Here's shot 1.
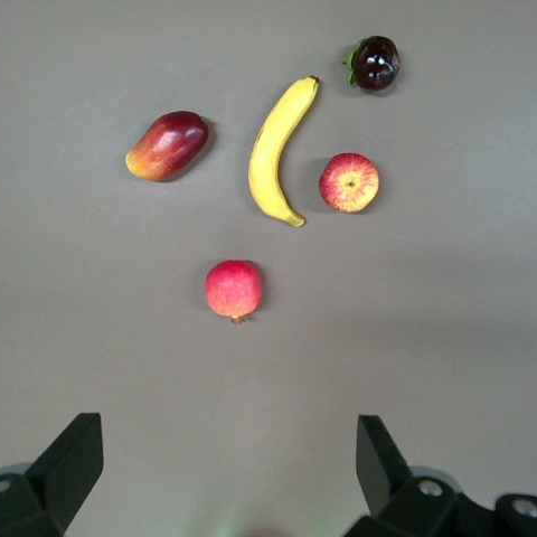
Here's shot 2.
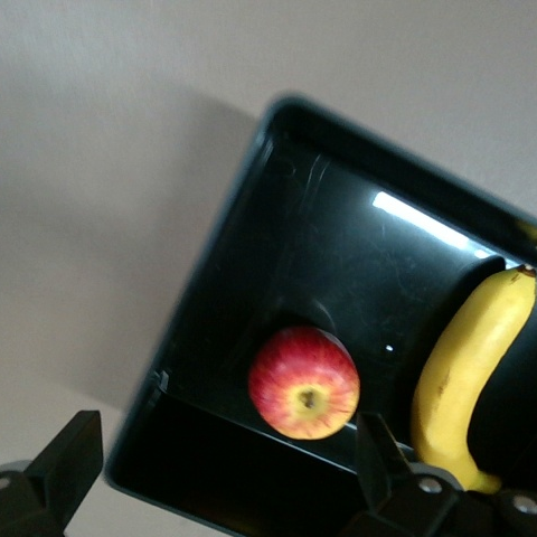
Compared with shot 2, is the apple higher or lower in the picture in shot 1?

higher

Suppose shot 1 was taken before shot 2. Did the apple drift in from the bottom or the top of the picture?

the top

